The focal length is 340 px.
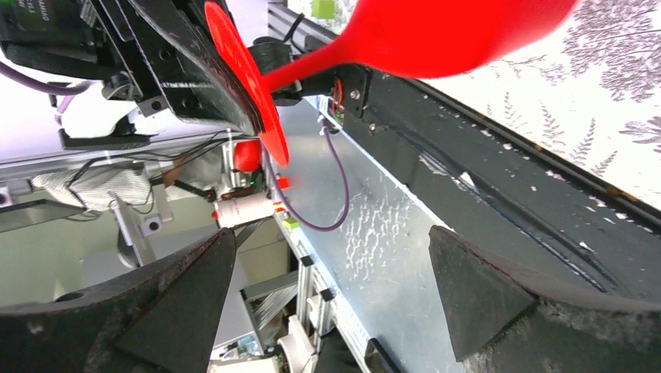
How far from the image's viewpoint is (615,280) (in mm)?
248

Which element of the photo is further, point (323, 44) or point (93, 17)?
point (323, 44)

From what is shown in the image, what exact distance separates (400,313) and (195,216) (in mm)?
2395

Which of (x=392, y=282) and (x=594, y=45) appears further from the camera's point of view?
(x=392, y=282)

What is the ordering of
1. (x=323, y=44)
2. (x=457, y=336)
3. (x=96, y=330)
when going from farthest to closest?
1. (x=323, y=44)
2. (x=457, y=336)
3. (x=96, y=330)

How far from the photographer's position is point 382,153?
1.543ft

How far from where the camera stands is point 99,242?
8.385ft

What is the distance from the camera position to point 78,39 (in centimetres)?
23.1

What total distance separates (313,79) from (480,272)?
1.494 feet

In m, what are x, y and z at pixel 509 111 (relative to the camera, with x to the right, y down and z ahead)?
(0.158, -0.066, 0.296)

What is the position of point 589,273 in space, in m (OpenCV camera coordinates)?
(0.205, 0.069, 0.263)

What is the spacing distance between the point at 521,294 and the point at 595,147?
231mm

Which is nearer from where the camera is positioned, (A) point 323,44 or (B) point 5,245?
(A) point 323,44

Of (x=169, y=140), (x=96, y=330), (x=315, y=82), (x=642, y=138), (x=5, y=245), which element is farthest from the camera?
(x=5, y=245)

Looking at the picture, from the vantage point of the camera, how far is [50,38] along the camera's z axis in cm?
22.3

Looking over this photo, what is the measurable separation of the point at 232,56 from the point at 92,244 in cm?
299.0

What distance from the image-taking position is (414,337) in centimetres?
50.1

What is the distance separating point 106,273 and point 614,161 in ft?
9.41

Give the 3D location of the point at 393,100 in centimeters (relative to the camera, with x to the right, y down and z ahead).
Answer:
(8.0, -10.9, 43.0)

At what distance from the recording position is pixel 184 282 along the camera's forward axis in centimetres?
9.8

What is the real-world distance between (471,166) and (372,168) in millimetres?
181

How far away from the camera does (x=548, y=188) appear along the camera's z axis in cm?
27.9

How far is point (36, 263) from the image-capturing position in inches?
94.41
